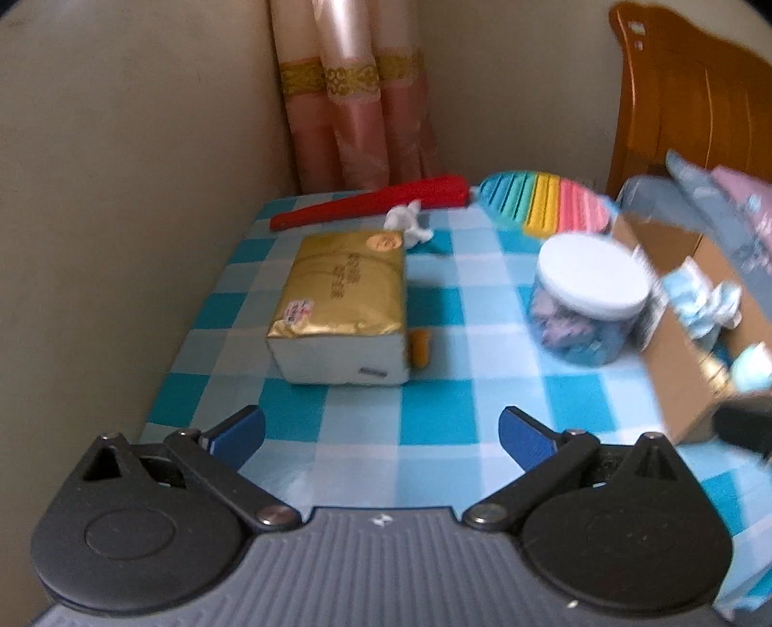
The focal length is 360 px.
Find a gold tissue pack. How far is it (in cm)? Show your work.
Location: (345, 294)
Edge pixels: (275, 310), (405, 306)
Size in the image = sqrt((405 - 275)**2 + (310 - 306)**2) = 130 px
Actual size ~ 9.5 cm
Depth = focal length * actual size / size in the image = 360 * 9.5 / 130 = 26.3 cm
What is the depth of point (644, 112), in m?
0.729
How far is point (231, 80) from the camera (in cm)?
38.2
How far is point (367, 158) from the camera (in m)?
0.560
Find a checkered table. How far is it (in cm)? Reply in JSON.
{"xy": [434, 410], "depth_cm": 25.5}
